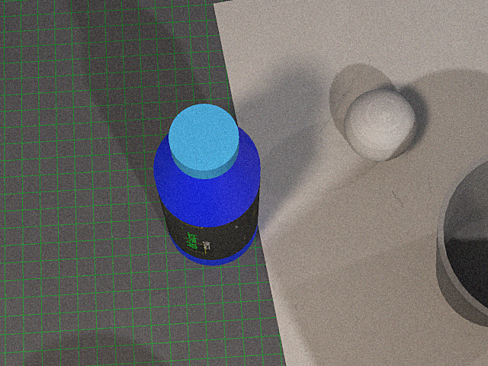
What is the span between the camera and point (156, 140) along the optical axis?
2.060 feet

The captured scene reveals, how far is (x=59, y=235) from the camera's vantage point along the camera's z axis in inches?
24.10

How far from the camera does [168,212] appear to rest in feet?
1.74

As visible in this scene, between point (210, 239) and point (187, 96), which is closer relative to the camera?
point (210, 239)

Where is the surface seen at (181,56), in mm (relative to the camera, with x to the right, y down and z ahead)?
(-36, -73, 642)

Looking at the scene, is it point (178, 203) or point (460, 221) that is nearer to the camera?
point (178, 203)

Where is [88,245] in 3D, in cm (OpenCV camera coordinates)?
(-8.6, 3.5, 61.1)

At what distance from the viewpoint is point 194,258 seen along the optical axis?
0.60m

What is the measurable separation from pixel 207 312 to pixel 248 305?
0.89 inches

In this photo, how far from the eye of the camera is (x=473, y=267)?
60.3cm

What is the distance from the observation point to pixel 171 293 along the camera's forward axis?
0.60m

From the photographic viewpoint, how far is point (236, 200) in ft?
1.66

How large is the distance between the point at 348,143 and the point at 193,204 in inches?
5.41

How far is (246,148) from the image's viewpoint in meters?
0.50

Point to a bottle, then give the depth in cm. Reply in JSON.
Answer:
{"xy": [208, 185], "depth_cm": 48.9}

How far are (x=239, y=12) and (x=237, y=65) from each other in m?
0.03

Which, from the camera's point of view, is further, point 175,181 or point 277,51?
point 277,51

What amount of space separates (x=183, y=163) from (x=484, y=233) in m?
0.21
